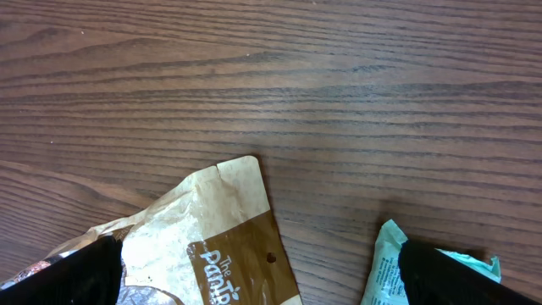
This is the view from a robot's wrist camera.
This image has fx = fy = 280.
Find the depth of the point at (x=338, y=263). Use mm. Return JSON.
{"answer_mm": 199}
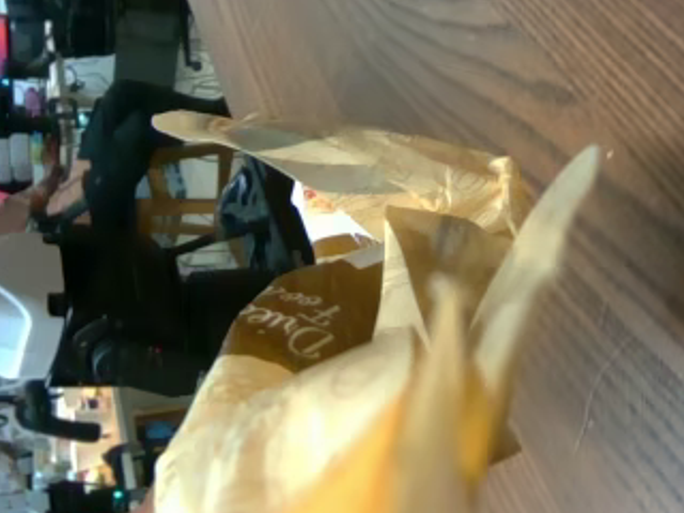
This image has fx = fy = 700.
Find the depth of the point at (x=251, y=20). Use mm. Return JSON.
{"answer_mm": 583}
